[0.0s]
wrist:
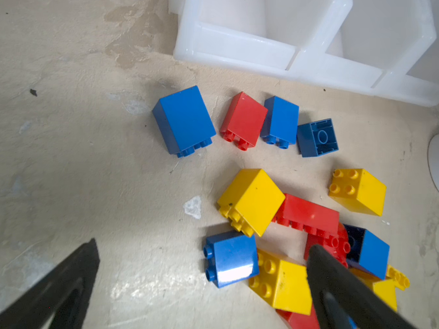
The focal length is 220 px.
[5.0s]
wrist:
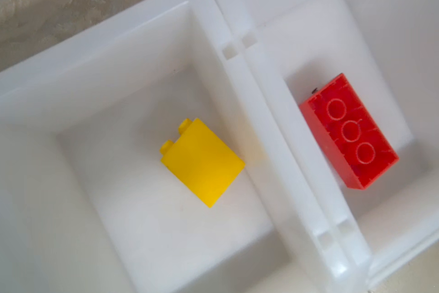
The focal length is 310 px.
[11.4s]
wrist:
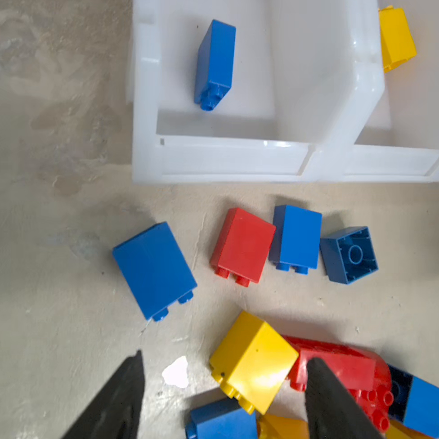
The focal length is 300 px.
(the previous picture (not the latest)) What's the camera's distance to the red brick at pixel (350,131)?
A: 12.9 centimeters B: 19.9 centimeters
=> B
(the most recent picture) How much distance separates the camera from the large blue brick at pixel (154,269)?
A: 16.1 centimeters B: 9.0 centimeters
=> A
